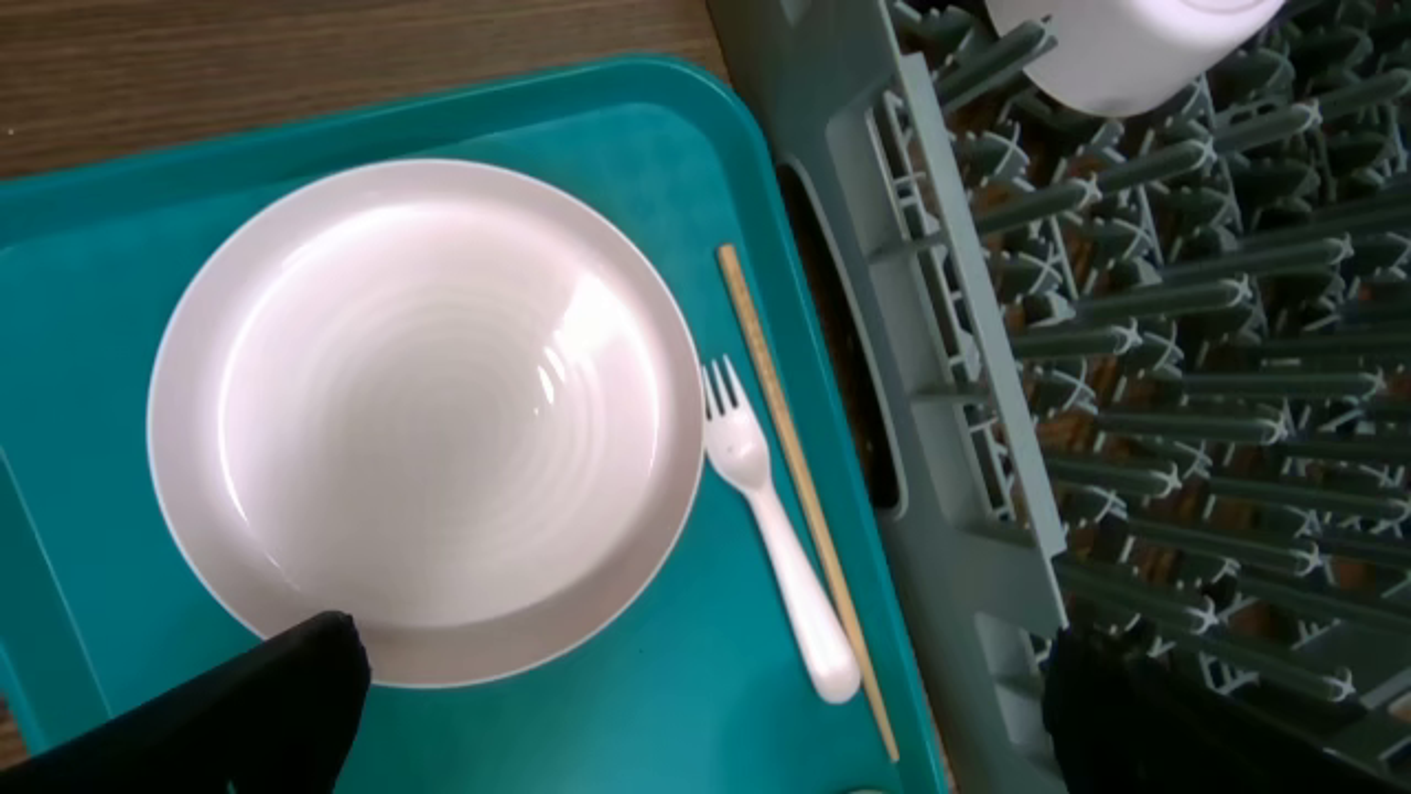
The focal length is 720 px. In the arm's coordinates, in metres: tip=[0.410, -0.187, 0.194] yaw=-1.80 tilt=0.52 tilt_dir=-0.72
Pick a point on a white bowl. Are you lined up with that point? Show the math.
White bowl: at (428, 426)
Going straight down, the gripper lands at: (575, 485)
Offset right in the picture ≈ -0.053 m
Offset up in the picture ≈ 0.022 m
Picture right, in the arm's axes = (cos(yaw), sin(yaw)) = (cos(-1.80), sin(-1.80)) = (-0.227, -0.974)
Picture up, in the arm's axes = (-sin(yaw), cos(yaw)) = (0.974, -0.227)
Move = offset right · picture right + offset up · picture up = -0.053 · (-0.227, -0.974) + 0.022 · (0.974, -0.227) = (0.033, 0.047) m
New position = tip + move = (0.410, -0.187) + (0.033, 0.047) = (0.443, -0.140) m
Distance to move = √(0.033² + 0.047²) = 0.057 m
Lined up (within 0.02 m)? 0.057 ≥ 0.02, so no
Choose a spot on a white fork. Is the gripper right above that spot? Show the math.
White fork: at (737, 451)
Going straight down, the gripper lands at: (575, 485)
Offset right in the picture ≈ 0.065 m
Offset up in the picture ≈ 0.013 m
Picture right, in the arm's axes = (cos(yaw), sin(yaw)) = (cos(-1.80), sin(-1.80)) = (-0.227, -0.974)
Picture up, in the arm's axes = (-sin(yaw), cos(yaw)) = (0.974, -0.227)
Move = offset right · picture right + offset up · picture up = 0.065 · (-0.227, -0.974) + 0.013 · (0.974, -0.227) = (-0.002, -0.066) m
New position = tip + move = (0.410, -0.187) + (-0.002, -0.066) = (0.408, -0.253) m
Distance to move = √((-0.002)² + (-0.066)²) = 0.066 m
Lined up (within 0.02 m)? 0.066 ≥ 0.02, so no
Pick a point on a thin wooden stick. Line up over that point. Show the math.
Thin wooden stick: at (737, 285)
Going straight down, the gripper lands at: (575, 485)
Offset right in the picture ≈ 0.064 m
Offset up in the picture ≈ 0.081 m
Picture right, in the arm's axes = (cos(yaw), sin(yaw)) = (cos(-1.80), sin(-1.80)) = (-0.227, -0.974)
Picture up, in the arm's axes = (-sin(yaw), cos(yaw)) = (0.974, -0.227)
Move = offset right · picture right + offset up · picture up = 0.064 · (-0.227, -0.974) + 0.081 · (0.974, -0.227) = (0.064, -0.081) m
New position = tip + move = (0.410, -0.187) + (0.064, -0.081) = (0.474, -0.268) m
Distance to move = √(0.064² + (-0.081)²) = 0.103 m
Already lined up (within 0.02 m)? 0.103 ≥ 0.02, so no
